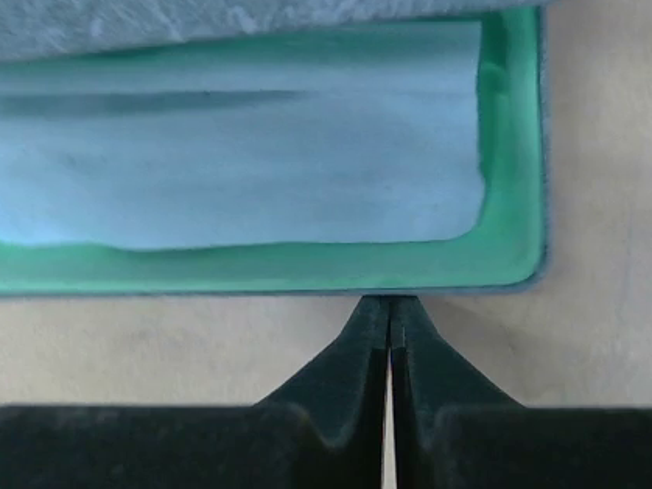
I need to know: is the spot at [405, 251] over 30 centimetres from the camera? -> No
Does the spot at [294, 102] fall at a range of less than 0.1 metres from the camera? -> No
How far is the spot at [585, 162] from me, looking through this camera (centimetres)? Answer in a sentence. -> The spot at [585, 162] lies at roughly 13.0 centimetres from the camera.
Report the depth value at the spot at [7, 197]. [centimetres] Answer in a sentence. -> Looking through the camera, the spot at [7, 197] is about 15.3 centimetres away.
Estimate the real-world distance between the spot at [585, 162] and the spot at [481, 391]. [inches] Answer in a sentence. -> In the real scene, the spot at [585, 162] and the spot at [481, 391] are separated by 2.8 inches, point to point.
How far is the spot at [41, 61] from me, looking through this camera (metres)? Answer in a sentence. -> The spot at [41, 61] lies at roughly 0.131 metres from the camera.
